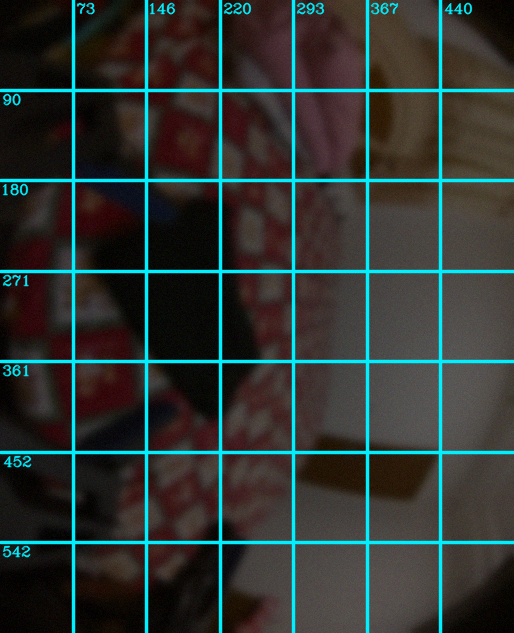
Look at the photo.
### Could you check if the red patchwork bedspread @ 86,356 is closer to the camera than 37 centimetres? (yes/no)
Yes.

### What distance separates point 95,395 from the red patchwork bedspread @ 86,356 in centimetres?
4.7

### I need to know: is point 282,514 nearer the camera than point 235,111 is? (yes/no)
No.

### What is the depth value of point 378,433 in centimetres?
217.1

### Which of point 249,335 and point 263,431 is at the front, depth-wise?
point 249,335

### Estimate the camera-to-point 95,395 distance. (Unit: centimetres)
21.7

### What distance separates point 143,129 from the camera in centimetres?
21.2

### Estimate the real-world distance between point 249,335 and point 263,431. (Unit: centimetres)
40.7

